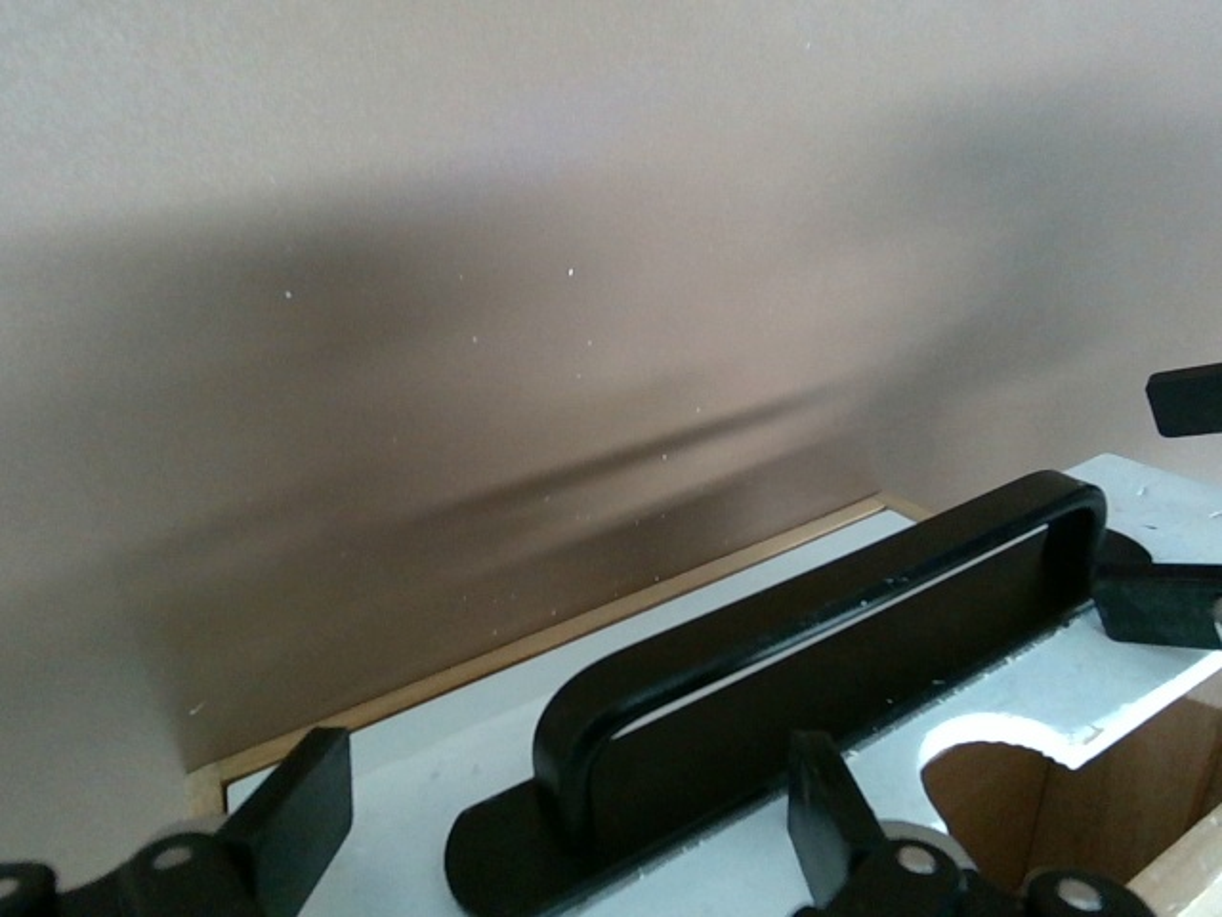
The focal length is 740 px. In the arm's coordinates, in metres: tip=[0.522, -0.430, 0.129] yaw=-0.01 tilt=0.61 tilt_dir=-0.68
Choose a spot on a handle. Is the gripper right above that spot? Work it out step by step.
Handle: pixel (655, 673)
Where the gripper would land: (568, 743)
Error right in the picture: about 0.024 m
Error up in the picture: about 0.008 m
Picture right, in the arm's axes = (cos(yaw), sin(yaw)) = (cos(-0.01), sin(-0.01)) = (1.000, -0.010)
Picture up, in the arm's axes = (-sin(yaw), cos(yaw)) = (0.010, 1.000)
Move = error right * picture right + error up * picture up = 0.024 * (1.000, -0.010) + 0.008 * (0.010, 1.000) = (0.024, 0.008) m
Goal = tip + move = (0.522, -0.430) + (0.024, 0.008) = (0.546, -0.422) m
Distance to move = sqrt(0.024^2 + 0.008^2) = 0.025 m
Lined up (within 0.02 m)? 0.025 >= 0.02, so no
